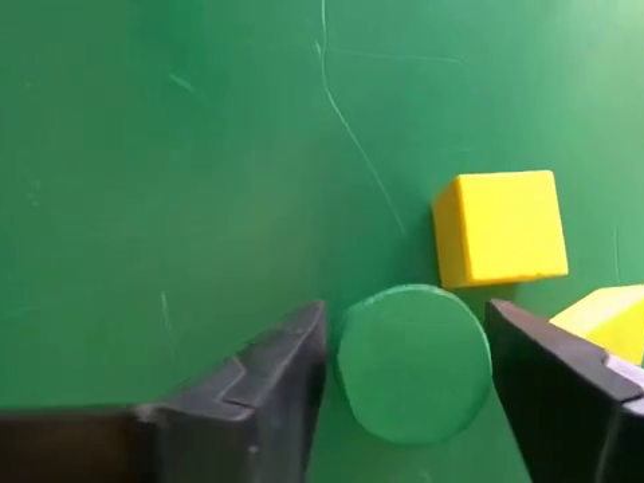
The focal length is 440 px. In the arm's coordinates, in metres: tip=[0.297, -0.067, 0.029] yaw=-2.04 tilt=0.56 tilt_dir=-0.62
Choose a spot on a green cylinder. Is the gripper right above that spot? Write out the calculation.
Green cylinder: pixel (412, 361)
Where the gripper would land: (414, 318)
Error right in the picture ~ -0.005 m
Error up in the picture ~ -0.009 m
Picture right, in the arm's axes = (cos(yaw), sin(yaw)) = (cos(-2.04), sin(-2.04)) = (-0.452, -0.892)
Picture up, in the arm's axes = (-sin(yaw), cos(yaw)) = (0.892, -0.452)
Move = error right * picture right + error up * picture up = -0.005 * (-0.452, -0.892) + (-0.009) * (0.892, -0.452) = (-0.006, 0.009) m
Target = tip + move = (0.297, -0.067) + (-0.006, 0.009) = (0.291, -0.058) m
Length of the move = sqrt((-0.006)**2 + 0.009**2) = 0.011 m
Lined up (within 0.02 m)? 0.011 < 0.02, so yes
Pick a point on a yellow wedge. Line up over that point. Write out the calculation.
Yellow wedge: pixel (611, 319)
Where the gripper would land: (414, 318)
Error right in the picture ~ 0.061 m
Error up in the picture ~ -0.001 m
Picture right, in the arm's axes = (cos(yaw), sin(yaw)) = (cos(-2.04), sin(-2.04)) = (-0.452, -0.892)
Picture up, in the arm's axes = (-sin(yaw), cos(yaw)) = (0.892, -0.452)
Move = error right * picture right + error up * picture up = 0.061 * (-0.452, -0.892) + (-0.001) * (0.892, -0.452) = (-0.028, -0.054) m
Target = tip + move = (0.297, -0.067) + (-0.028, -0.054) = (0.269, -0.121) m
Length of the move = sqrt((-0.028)**2 + (-0.054)**2) = 0.061 m
Lined up before moving (within 0.02 m)? 0.061 >= 0.02, so no
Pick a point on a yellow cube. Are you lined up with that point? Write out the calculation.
Yellow cube: pixel (499, 224)
Where the gripper would land: (414, 318)
Error right in the picture ~ 0.026 m
Error up in the picture ~ 0.026 m
Picture right, in the arm's axes = (cos(yaw), sin(yaw)) = (cos(-2.04), sin(-2.04)) = (-0.452, -0.892)
Picture up, in the arm's axes = (-sin(yaw), cos(yaw)) = (0.892, -0.452)
Move = error right * picture right + error up * picture up = 0.026 * (-0.452, -0.892) + 0.026 * (0.892, -0.452) = (0.011, -0.035) m
Target = tip + move = (0.297, -0.067) + (0.011, -0.035) = (0.308, -0.102) m
Length of the move = sqrt(0.011**2 + (-0.035)**2) = 0.037 m
Lined up (within 0.02 m)? 0.037 >= 0.02, so no
